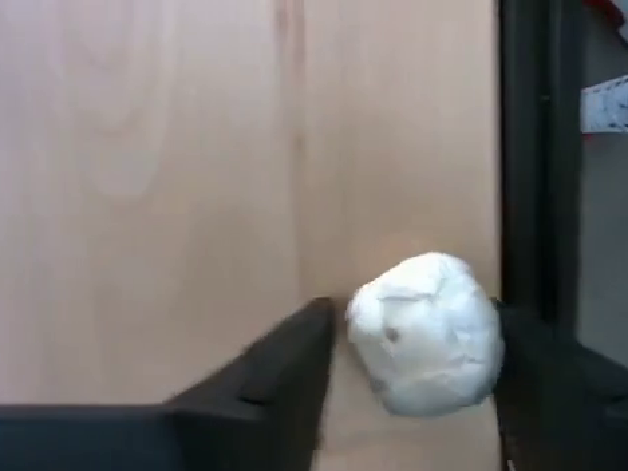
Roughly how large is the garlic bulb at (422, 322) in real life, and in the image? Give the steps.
Real size: about 3.2 cm
Edge pixels: (395, 266), (462, 407)
Size in pixels = sqrt((462 - 395)^2 + (407 - 266)^2) = 156 px
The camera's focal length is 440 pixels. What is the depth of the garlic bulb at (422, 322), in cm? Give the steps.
Depth = focal length * real size / size in pixels = 440 * 3.2 / 156 = 9.0 cm
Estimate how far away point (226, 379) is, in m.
0.07
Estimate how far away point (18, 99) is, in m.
0.09
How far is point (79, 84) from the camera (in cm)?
9.5
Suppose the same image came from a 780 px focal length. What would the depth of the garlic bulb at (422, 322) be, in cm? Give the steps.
Depth = focal length * real size / size in pixels = 780 * 3.2 / 156 = 16.0 cm
